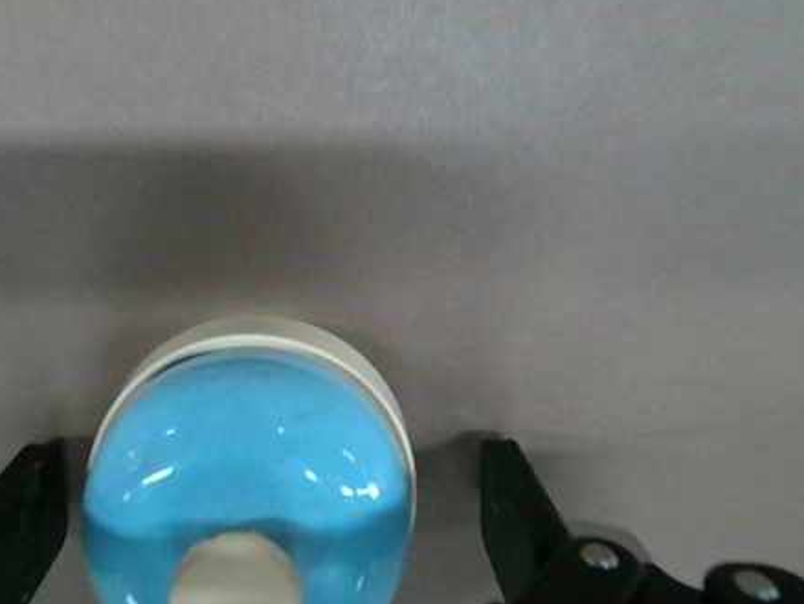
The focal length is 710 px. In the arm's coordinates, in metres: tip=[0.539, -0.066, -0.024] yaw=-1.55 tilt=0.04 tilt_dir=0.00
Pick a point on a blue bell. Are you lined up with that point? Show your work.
Blue bell: at (248, 487)
Where the gripper would land: (271, 456)
Offset right in the image ~ -0.001 m
Offset up in the image ~ 0.017 m (measured parallel to the ground, though from here the point appears below the landing spot)
Image right, in the arm's axes = (cos(yaw), sin(yaw)) = (cos(-1.55), sin(-1.55)) = (0.021, -1.000)
Image up, in the arm's axes = (-sin(yaw), cos(yaw)) = (1.000, 0.021)
Move = offset right * image right + offset up * image up = -0.001 * (0.021, -1.000) + 0.017 * (1.000, 0.021) = (0.017, 0.001) m
Goal = tip + move = (0.539, -0.066) + (0.017, 0.001) = (0.556, -0.065) m
Length of the move = sqrt(0.017**2 + 0.001**2) = 0.017 m
Lined up (within 0.02 m)? 0.017 < 0.02, so yes
